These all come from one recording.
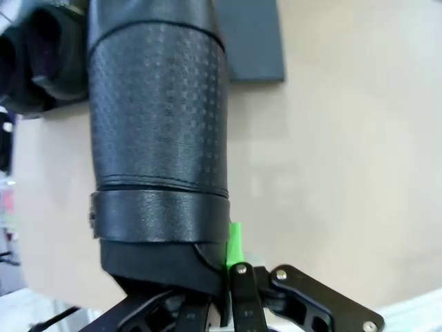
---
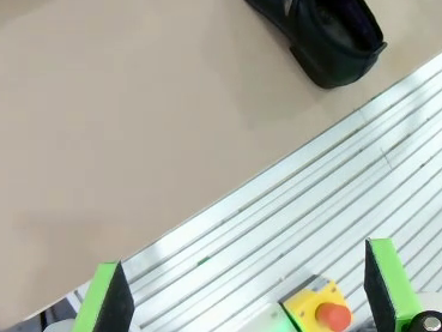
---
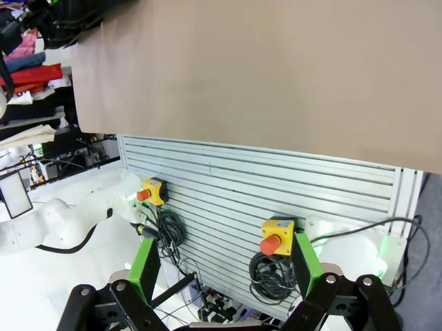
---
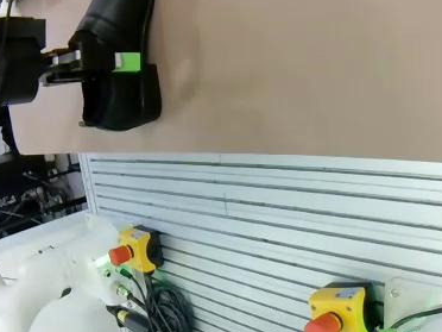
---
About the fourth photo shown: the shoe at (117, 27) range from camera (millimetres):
493
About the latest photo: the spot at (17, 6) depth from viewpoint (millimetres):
855
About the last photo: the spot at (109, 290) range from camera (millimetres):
961
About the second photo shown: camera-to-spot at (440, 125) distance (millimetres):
737
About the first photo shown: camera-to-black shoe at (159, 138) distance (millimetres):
91
